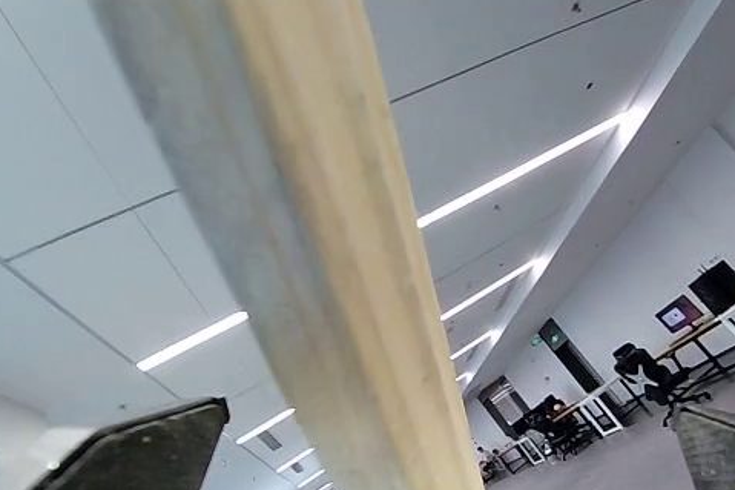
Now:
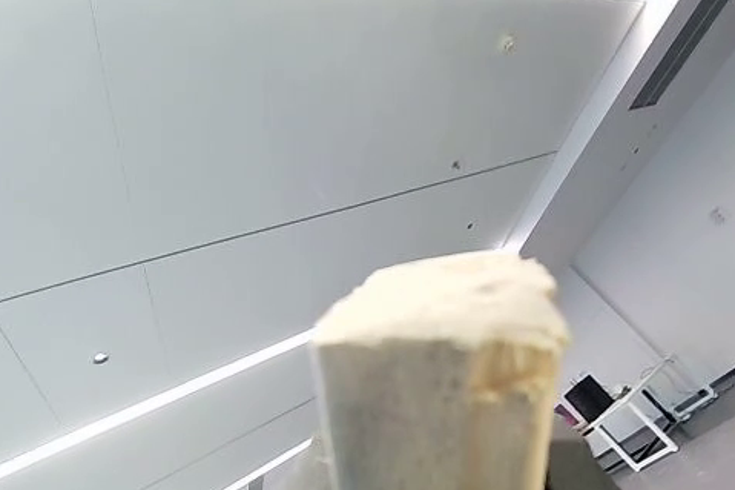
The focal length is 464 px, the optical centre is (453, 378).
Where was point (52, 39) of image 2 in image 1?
out of view
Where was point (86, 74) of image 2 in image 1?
out of view
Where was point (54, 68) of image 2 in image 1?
out of view
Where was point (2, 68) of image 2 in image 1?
out of view
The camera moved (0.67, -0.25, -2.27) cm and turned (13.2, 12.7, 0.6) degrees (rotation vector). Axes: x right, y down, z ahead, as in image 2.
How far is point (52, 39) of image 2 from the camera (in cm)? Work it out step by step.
Same point in image 1: out of view, so can't triangulate
Depth: about 123.7 cm
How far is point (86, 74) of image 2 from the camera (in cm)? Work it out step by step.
Same point in image 1: out of view, so can't triangulate
Depth: about 134.9 cm
